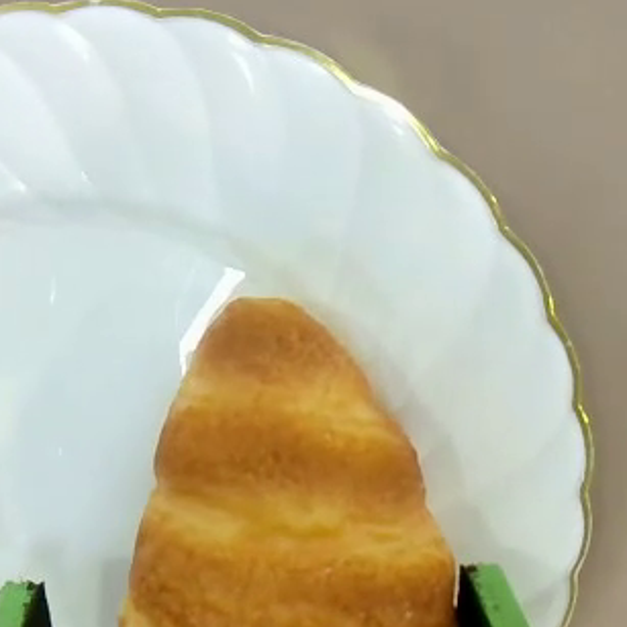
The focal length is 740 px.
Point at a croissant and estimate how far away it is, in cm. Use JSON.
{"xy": [284, 581], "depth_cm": 11.3}
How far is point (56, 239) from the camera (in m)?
0.146
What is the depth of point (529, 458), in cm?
14.0
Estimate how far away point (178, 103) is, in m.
0.134
